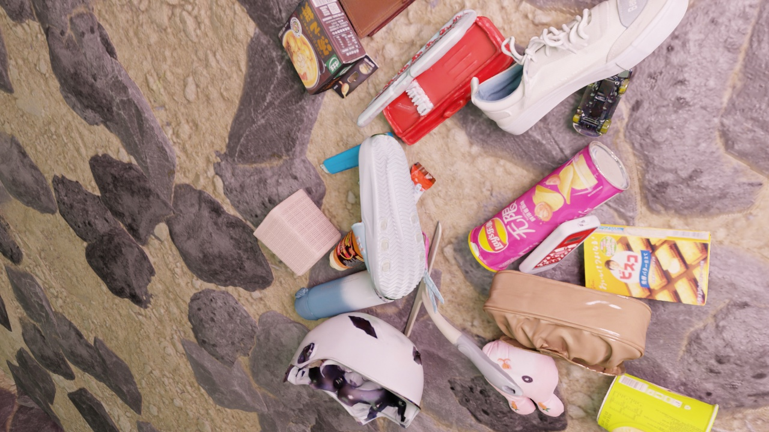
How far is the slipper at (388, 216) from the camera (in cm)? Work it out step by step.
Opposite edges: (381, 134), (400, 298)
Real span parallel to the image plane ≈ 24.0 cm
Span in the image = √((400 - 381)² + (298 - 134)²) = 165 px
Focal length ≈ 550 px
Distance = focal length × real span / span in the image = 550 × 24.0 / 165 = 80.0 cm
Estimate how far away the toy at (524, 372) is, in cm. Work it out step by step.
Opposite edges: (484, 345), (564, 411)
Real span parallel to the image plane ≈ 16.0 cm
Span in the image = √((564 - 484)² + (411 - 345)²) = 104 px
Distance = focal length × real span / span in the image = 550 × 16.0 / 104 = 84.6 cm
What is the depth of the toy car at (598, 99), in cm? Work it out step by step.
Opposite edges: (625, 70), (594, 137)
Real span parallel to the image plane ≈ 8.4 cm
Span in the image = √((625 - 594)² + (137 - 70)²) = 74 px
Distance = focal length × real span / span in the image = 550 × 8.4 / 74 = 62.4 cm
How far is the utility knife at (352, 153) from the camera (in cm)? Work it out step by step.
Opposite edges: (321, 168), (393, 135)
Real span parallel to the image plane ≈ 12.5 cm
Span in the image = √((393 - 321)² + (168 - 135)²) = 79 px
Distance = focal length × real span / span in the image = 550 × 12.5 / 79 = 87.0 cm
